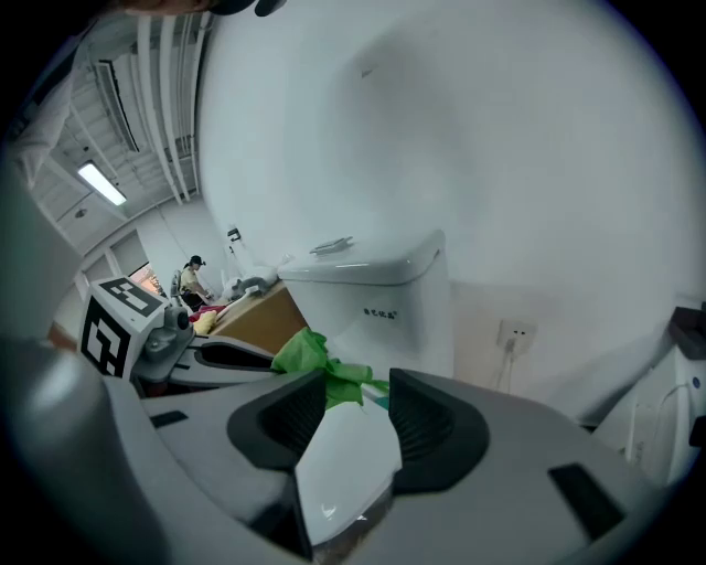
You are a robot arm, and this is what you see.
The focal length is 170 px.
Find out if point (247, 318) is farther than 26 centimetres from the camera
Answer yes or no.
yes
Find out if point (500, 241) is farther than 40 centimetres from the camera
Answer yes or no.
no
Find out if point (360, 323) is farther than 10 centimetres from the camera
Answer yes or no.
yes
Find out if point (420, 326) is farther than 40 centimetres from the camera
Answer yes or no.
no
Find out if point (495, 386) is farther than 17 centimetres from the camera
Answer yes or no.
yes
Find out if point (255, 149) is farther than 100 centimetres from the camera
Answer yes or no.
no
